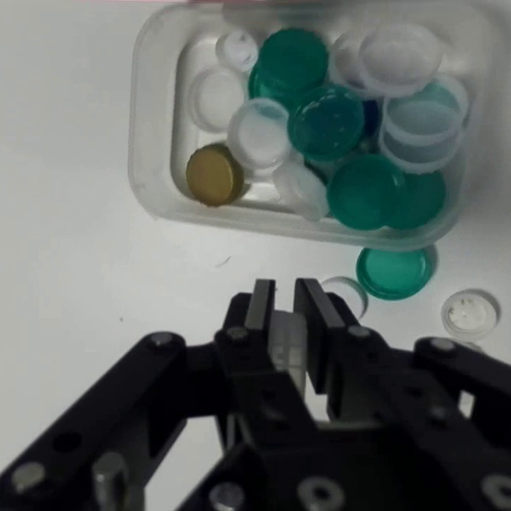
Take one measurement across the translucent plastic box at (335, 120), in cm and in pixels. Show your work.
Real size ~ 20.7 cm
Edges: (131, 109), (479, 128)
Size in the image = sqrt((479 - 131)**2 + (128 - 109)**2) = 349 px
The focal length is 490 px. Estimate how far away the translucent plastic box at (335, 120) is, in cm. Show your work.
Distance from the camera = focal length * real size / size in the image = 490 * 20.7 / 349 = 29.1 cm
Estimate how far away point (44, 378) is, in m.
0.412
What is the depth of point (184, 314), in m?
0.351
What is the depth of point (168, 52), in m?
0.315
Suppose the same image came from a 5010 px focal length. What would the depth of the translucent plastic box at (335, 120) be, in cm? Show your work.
Distance from the camera = focal length * real size / size in the image = 5010 * 20.7 / 349 = 297.2 cm
